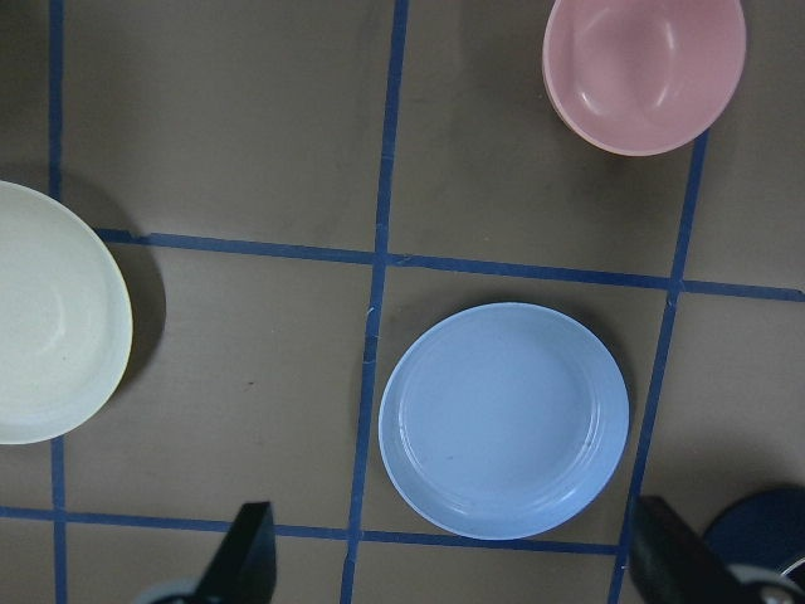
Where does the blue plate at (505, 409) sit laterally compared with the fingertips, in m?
Right by 0.070 metres.
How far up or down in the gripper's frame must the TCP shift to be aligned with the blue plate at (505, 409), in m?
Down by 0.067 metres.
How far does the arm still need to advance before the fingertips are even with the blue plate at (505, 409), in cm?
About 32.0 centimetres.
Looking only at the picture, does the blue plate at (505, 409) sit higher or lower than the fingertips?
Higher.
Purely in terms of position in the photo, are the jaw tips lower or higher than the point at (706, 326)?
Lower.
